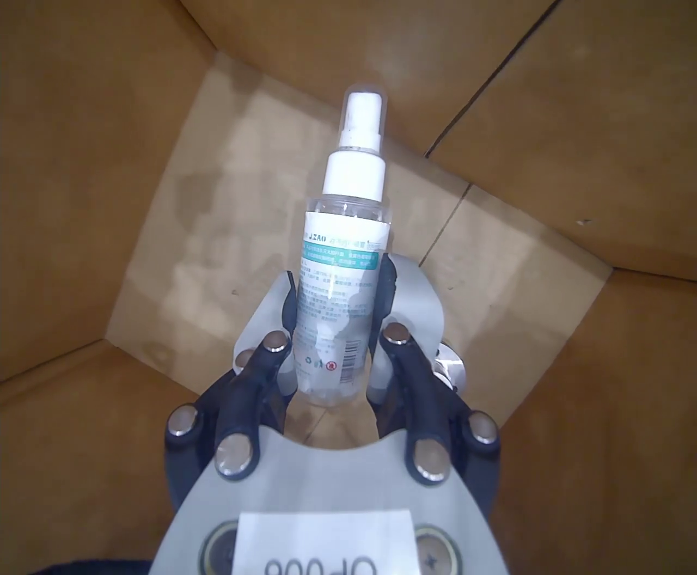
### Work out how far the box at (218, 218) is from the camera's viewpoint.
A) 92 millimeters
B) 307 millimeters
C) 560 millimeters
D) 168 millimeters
D

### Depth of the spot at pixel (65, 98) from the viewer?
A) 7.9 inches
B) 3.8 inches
B

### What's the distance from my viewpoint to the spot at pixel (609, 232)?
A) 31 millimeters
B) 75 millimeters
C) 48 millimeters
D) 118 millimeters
D

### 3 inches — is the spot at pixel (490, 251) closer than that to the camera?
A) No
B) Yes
A

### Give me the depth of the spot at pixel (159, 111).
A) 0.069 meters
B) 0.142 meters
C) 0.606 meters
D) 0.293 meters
B

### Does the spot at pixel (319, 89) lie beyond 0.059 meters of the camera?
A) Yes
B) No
A

